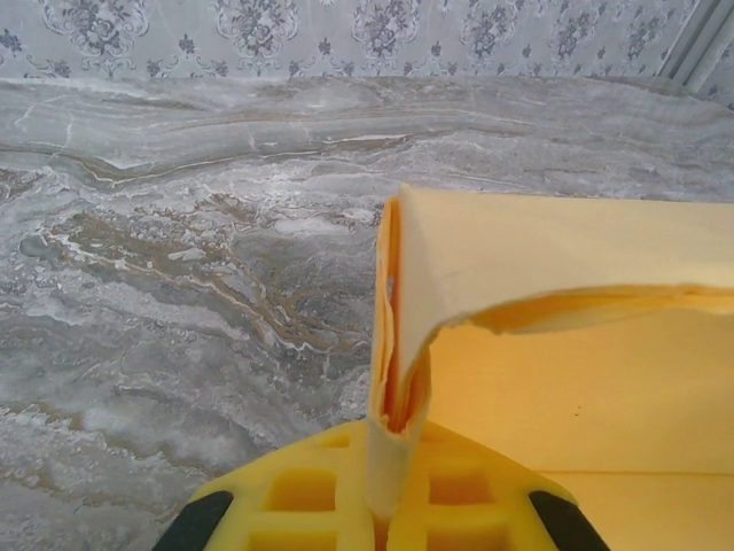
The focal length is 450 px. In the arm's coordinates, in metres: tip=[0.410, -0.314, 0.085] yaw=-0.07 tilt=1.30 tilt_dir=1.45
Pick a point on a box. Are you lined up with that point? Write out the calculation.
Box: at (551, 264)
Going straight down, the gripper lands at: (378, 445)
Gap right in the image ~ 0.013 m
Gap up in the image ~ -0.001 m
Image right, in the arm's axes = (cos(yaw), sin(yaw)) = (cos(-0.07), sin(-0.07)) = (0.998, -0.070)
Image up, in the arm's axes = (-sin(yaw), cos(yaw)) = (0.070, 0.998)
Move = gap right * image right + gap up * image up = 0.013 * (0.998, -0.070) + (-0.001) * (0.070, 0.998) = (0.013, -0.002) m
Goal = tip + move = (0.410, -0.314) + (0.013, -0.002) = (0.423, -0.316) m
Length of the move = sqrt(0.013**2 + (-0.002)**2) = 0.013 m
Lined up (within 0.02 m)? 0.013 < 0.02, so yes
